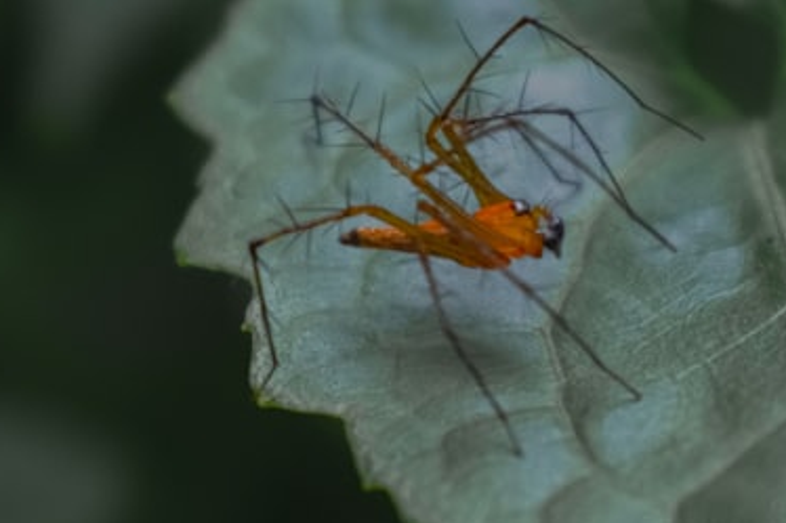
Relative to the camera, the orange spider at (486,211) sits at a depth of 14 cm.
